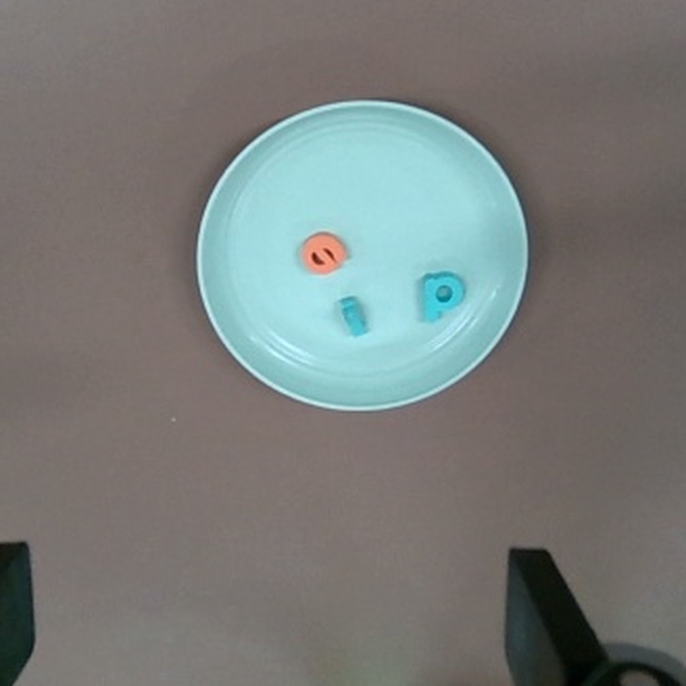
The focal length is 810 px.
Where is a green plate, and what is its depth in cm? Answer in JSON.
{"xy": [365, 178], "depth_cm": 48.7}
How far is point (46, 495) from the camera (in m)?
0.573
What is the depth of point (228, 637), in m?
0.623
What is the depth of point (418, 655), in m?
0.632
